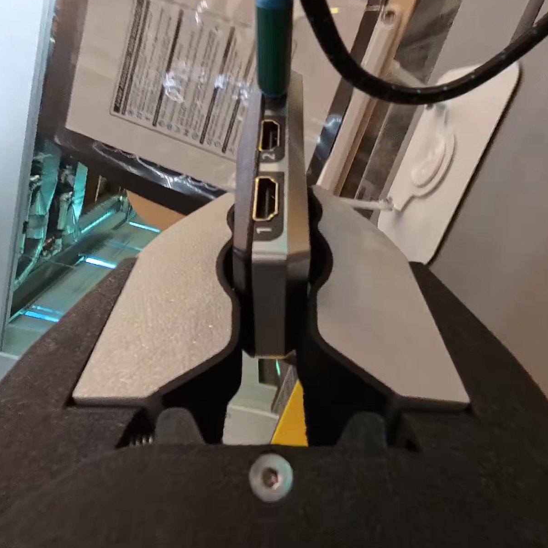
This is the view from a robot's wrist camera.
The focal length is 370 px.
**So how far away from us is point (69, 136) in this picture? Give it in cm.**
Somewhere near 40.4 cm.

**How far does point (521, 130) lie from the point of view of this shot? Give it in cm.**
Estimated at 30.0 cm.

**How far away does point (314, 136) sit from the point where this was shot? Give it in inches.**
Roughly 13.1 in from the viewpoint.

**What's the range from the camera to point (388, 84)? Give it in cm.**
Depth: 11.0 cm.

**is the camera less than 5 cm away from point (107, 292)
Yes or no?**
No.

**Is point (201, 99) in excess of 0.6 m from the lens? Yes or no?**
No.

